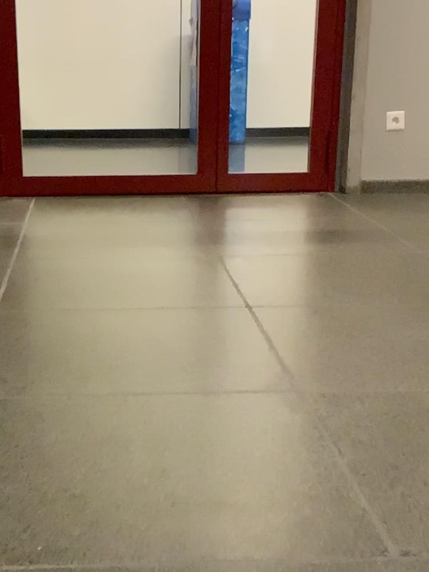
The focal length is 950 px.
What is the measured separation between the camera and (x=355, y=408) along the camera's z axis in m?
1.97

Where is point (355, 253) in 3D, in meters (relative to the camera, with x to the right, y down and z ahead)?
(0.49, -0.11, 3.39)

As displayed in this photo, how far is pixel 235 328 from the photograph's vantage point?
250cm

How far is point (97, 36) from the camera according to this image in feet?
15.1

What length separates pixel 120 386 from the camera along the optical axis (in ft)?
6.74

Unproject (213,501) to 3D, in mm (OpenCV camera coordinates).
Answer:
(-2, 356, 1560)

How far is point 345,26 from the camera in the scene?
14.7ft

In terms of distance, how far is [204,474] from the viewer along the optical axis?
5.42 ft

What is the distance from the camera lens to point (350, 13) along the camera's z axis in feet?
14.7

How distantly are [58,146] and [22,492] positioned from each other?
3.38 metres

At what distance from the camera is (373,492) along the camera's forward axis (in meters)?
1.61

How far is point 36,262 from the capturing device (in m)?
3.19

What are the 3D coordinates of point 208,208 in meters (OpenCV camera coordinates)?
(-0.03, -0.35, 4.27)
